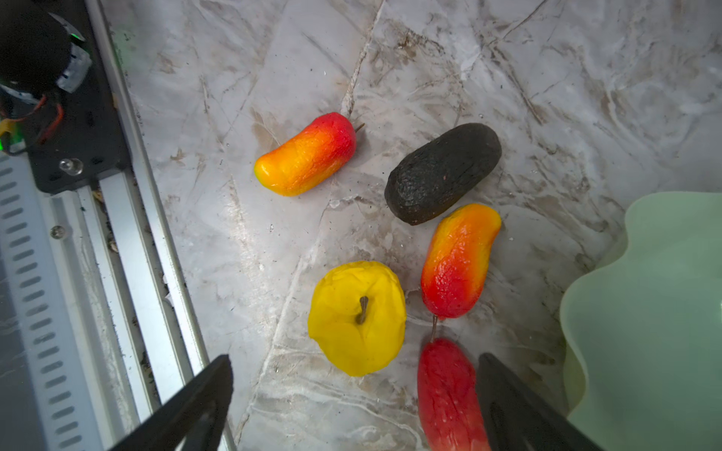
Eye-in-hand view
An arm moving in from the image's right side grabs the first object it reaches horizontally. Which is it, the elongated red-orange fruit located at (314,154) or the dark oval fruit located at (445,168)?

the dark oval fruit

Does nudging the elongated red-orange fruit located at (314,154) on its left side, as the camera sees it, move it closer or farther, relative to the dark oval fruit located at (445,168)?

closer

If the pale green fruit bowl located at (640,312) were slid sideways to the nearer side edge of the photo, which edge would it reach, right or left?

right

